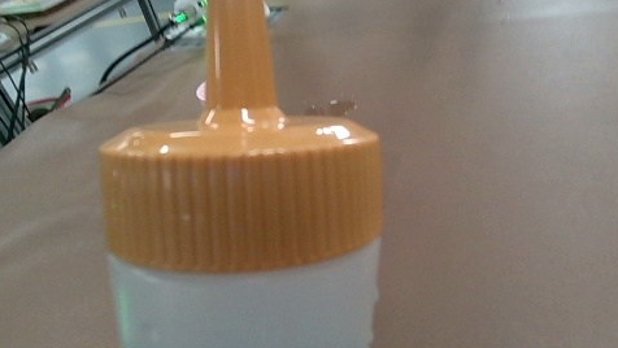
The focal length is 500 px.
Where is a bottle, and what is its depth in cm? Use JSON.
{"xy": [242, 212], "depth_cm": 9.5}
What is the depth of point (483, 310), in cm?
36.7
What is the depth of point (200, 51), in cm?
99.1
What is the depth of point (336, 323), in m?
0.108
